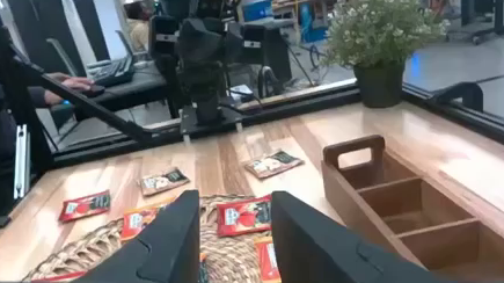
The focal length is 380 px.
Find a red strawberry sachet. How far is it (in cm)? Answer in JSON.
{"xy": [88, 205], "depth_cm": 57.9}
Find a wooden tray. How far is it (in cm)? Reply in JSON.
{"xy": [389, 205], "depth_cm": 37.7}
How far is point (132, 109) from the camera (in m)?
1.145
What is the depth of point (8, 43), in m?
0.708
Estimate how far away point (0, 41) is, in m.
0.700
